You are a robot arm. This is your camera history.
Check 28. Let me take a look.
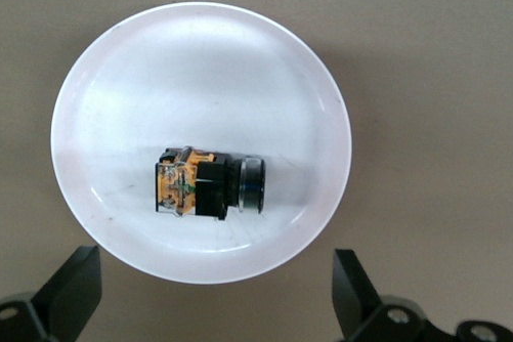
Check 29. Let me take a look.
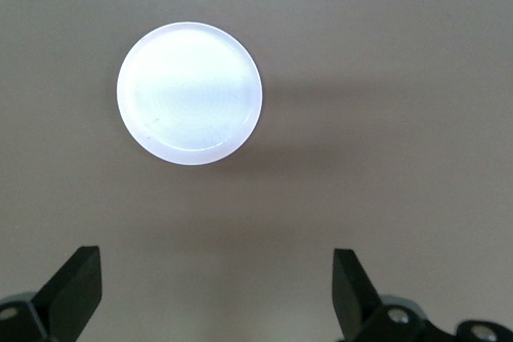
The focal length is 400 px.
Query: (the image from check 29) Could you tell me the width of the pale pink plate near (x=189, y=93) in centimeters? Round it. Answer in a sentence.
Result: It measures about 19cm.
